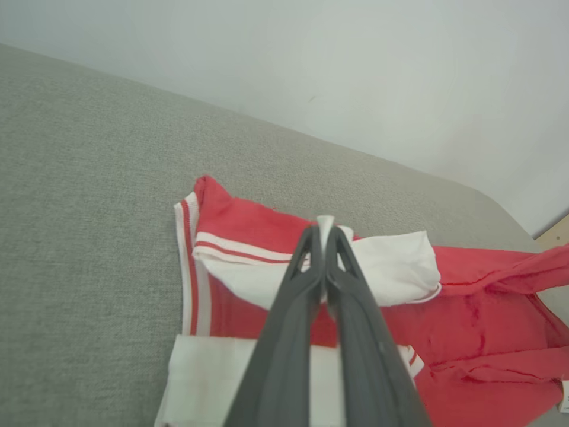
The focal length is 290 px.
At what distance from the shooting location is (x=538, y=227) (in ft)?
3.55

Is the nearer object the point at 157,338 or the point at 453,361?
the point at 157,338

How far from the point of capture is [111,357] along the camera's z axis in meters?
0.14

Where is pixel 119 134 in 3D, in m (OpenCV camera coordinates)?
(-0.134, -0.064, 0.244)

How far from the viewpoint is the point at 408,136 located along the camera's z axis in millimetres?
667

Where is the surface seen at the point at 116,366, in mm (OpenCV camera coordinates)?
(-78, 71, 133)

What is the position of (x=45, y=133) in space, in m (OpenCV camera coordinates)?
(-0.170, -0.057, 0.214)

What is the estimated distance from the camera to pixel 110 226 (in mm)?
180

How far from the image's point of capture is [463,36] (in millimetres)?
537

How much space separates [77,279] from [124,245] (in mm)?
30

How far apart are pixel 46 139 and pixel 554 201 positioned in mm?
1445

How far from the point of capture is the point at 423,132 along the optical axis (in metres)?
0.67

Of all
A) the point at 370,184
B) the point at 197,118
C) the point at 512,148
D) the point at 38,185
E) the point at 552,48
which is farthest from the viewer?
the point at 512,148

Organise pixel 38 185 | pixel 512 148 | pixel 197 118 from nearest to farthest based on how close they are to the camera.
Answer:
pixel 38 185
pixel 197 118
pixel 512 148

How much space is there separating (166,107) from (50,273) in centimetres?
22.4

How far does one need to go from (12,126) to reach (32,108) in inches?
1.15

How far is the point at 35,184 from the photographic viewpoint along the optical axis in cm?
18.0

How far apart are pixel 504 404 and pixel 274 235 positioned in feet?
0.73

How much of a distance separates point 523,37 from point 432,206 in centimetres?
48.7

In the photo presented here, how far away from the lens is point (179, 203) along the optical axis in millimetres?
200

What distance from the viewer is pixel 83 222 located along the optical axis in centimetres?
17.5

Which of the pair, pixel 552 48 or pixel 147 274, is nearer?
pixel 147 274

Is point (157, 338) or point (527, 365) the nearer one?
point (157, 338)
